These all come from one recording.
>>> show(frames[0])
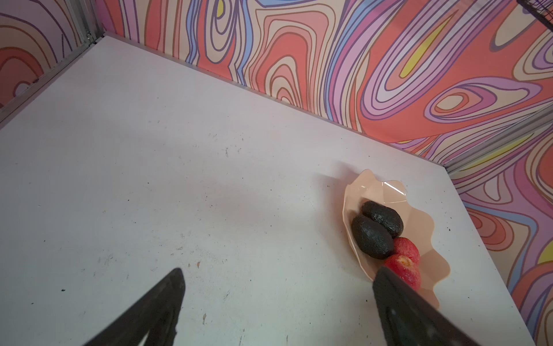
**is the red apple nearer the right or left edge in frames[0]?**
right

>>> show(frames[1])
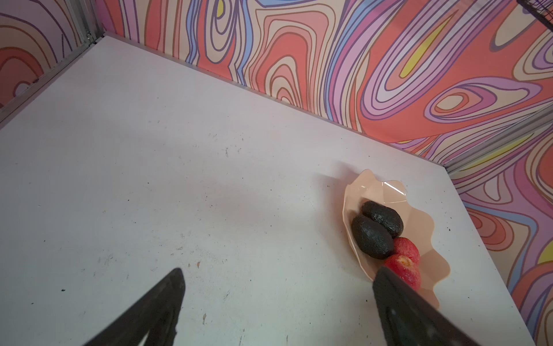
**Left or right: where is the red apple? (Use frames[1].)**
right

